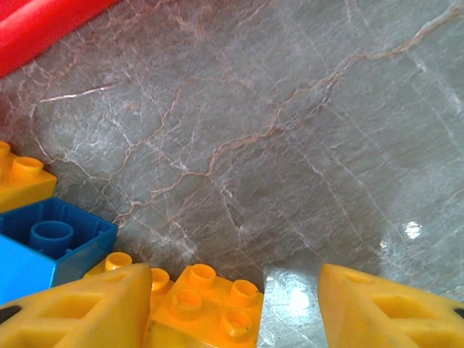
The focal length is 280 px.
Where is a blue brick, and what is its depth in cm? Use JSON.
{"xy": [51, 243], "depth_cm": 9.5}
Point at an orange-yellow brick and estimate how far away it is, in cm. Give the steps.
Location: (206, 304)
Opposite edges: (160, 305), (261, 307)
Size in the image = sqrt((261 - 160)^2 + (307 - 305)^2) = 101 px
Physical size: about 3.3 cm
Depth = focal length * physical size / size in the image = 280 * 3.3 / 101 = 9.1 cm
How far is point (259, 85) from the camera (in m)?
0.094
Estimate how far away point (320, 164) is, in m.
0.095
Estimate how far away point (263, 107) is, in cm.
9.5
